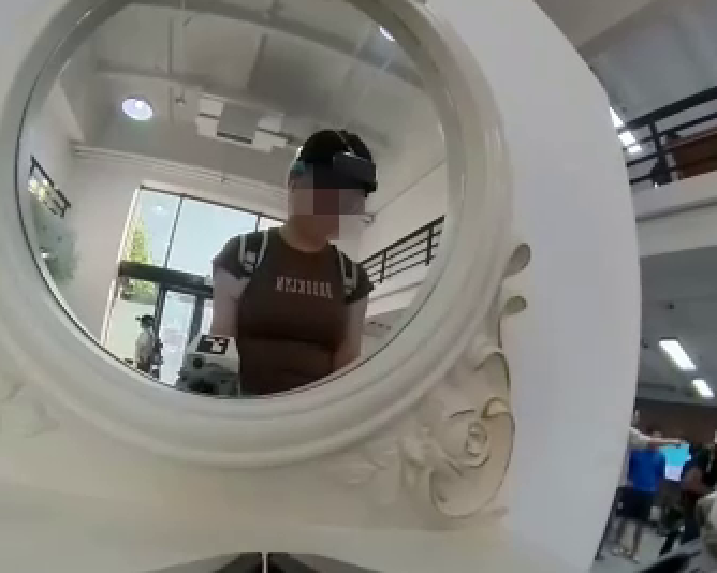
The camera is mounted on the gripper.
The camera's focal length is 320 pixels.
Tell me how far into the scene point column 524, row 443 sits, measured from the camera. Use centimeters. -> Point column 524, row 443 sits about 35.7 centimeters away.
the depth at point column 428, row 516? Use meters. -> Estimated at 0.269 meters.
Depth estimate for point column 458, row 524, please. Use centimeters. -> I'd say 28.1 centimeters.
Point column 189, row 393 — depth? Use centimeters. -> Point column 189, row 393 sits about 20.0 centimeters away.
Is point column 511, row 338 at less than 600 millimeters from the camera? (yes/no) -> yes
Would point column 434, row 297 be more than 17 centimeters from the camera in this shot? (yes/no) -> yes
